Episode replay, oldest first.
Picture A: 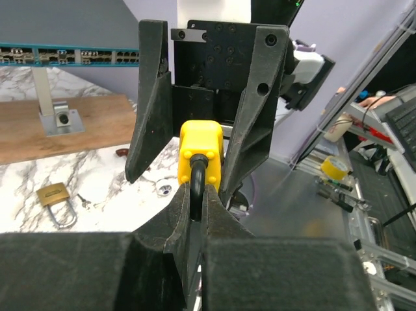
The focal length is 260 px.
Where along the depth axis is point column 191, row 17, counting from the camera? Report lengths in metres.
0.206 metres.
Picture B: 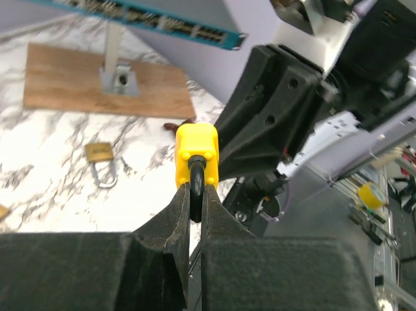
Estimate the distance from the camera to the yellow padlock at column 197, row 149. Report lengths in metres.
0.149 metres.
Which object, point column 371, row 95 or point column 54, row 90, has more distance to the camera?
Point column 54, row 90.
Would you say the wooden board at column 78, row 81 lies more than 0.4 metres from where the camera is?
Yes.
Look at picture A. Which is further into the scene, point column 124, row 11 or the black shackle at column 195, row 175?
Point column 124, row 11.
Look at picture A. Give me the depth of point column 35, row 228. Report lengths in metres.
0.534 metres.
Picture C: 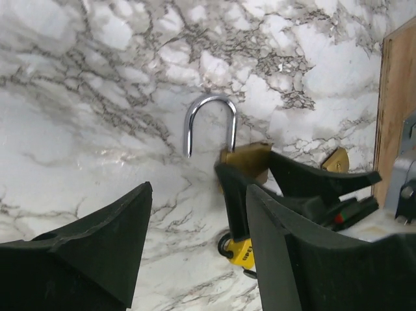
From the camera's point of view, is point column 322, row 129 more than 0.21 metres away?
Yes.
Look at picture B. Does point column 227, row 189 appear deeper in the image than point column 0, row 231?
Yes.
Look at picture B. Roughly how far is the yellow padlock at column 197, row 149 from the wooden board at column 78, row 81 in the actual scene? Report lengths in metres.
0.651 metres.
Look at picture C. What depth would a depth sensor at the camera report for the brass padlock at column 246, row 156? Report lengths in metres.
0.279 metres.
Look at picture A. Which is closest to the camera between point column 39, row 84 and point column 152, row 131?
Point column 152, row 131.
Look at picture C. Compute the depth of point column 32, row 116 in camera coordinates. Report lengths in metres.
0.171 metres.
